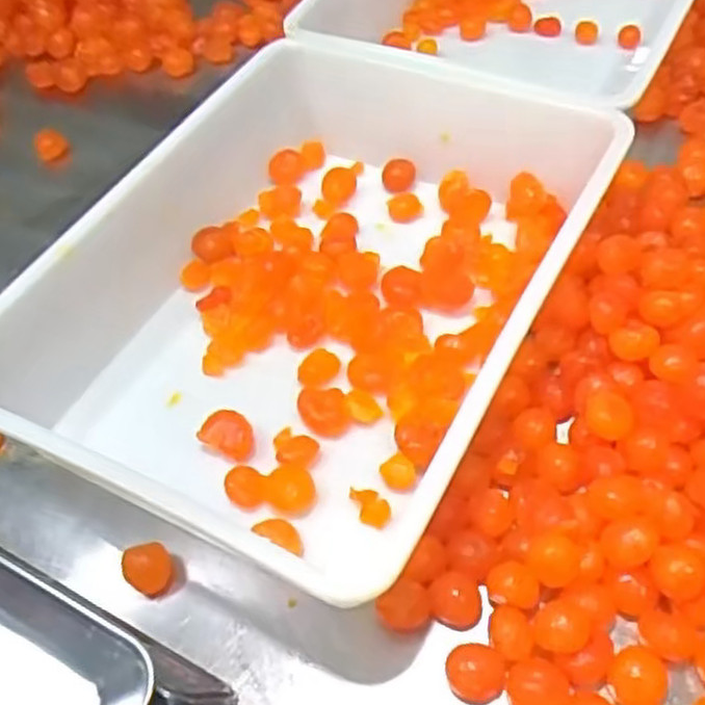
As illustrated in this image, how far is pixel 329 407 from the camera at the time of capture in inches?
20.97

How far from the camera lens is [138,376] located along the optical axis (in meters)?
0.563

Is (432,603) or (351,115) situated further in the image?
(351,115)

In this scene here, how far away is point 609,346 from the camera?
0.540 meters

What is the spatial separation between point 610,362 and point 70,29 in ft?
2.095

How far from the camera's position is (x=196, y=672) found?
1.269 ft

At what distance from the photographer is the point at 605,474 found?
0.491 meters

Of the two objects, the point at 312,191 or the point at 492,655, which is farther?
the point at 312,191

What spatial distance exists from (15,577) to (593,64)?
0.715 metres

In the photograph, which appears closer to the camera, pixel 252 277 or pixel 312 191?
pixel 252 277

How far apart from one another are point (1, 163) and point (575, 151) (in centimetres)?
50.7

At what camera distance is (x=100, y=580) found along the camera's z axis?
48.2cm

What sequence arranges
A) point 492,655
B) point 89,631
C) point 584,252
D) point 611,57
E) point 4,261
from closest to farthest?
1. point 89,631
2. point 492,655
3. point 584,252
4. point 4,261
5. point 611,57

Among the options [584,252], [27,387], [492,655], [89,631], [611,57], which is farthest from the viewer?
[611,57]

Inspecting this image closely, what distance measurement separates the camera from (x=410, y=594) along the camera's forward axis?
45.2 centimetres

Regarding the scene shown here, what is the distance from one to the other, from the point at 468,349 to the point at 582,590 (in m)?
0.186

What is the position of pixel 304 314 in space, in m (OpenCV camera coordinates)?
(-0.035, -0.028, 0.587)

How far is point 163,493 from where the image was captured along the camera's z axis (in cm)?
40.8

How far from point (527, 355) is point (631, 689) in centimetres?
22.4

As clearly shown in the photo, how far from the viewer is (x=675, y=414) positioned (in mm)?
490

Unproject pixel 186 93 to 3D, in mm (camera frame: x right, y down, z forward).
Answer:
(-167, -261, 815)

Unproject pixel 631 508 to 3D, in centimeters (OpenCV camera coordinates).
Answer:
(15.9, 8.9, 45.5)

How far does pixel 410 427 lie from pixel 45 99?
54.2 centimetres
